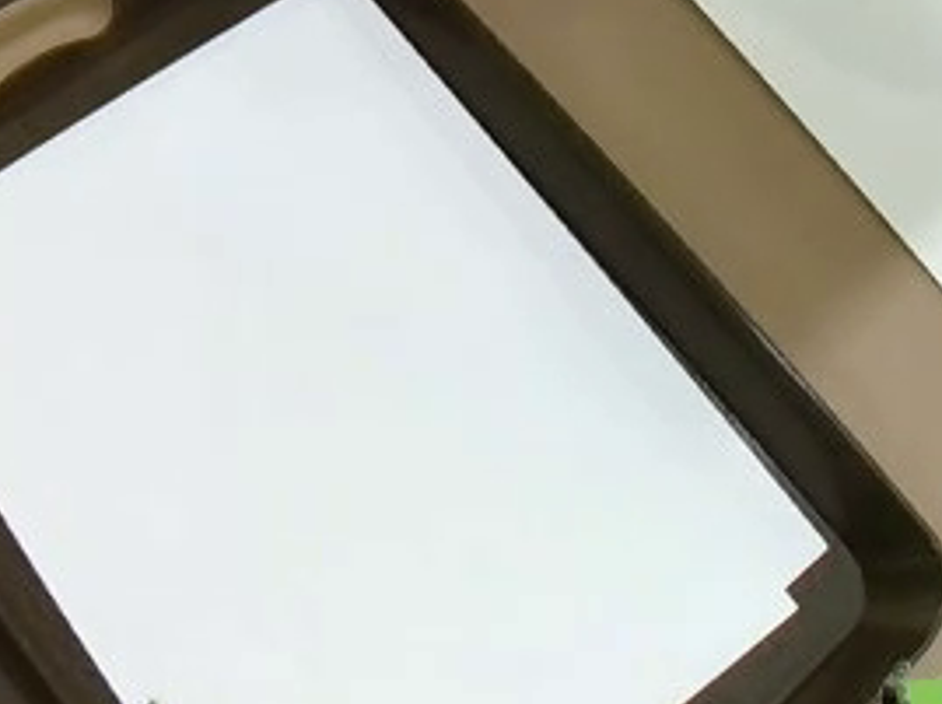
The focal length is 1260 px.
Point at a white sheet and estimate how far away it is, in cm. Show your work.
Pixel: (365, 488)
Endpoints: (78, 627), (587, 260)
Size in pixels = √((587 - 78)² + (627 - 260)²) = 628 px
Physical size ≈ 22.6 cm
Depth = focal length · physical size / size in pixels = 1260 · 22.6 / 628 = 45.3 cm
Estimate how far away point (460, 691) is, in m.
0.42
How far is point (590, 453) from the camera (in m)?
0.45
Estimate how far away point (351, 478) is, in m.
0.43
